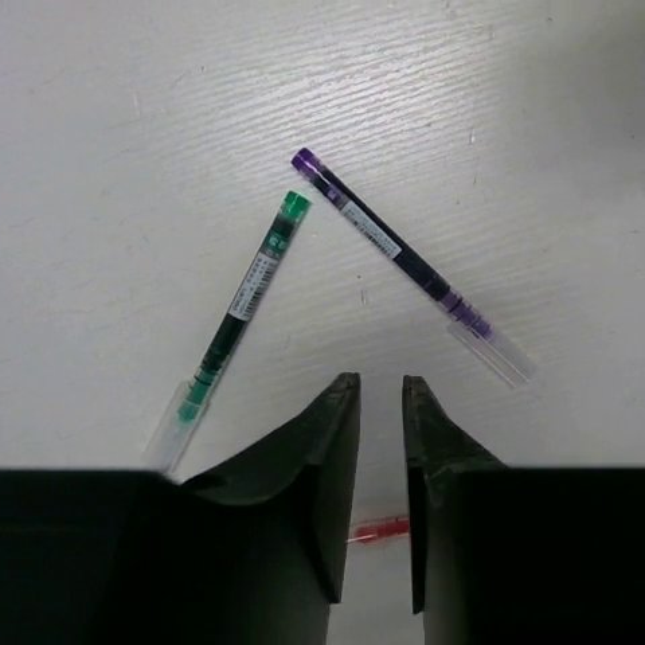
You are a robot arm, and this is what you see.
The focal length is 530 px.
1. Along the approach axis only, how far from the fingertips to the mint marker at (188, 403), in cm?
~4.0 cm
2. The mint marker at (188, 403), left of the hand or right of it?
Left
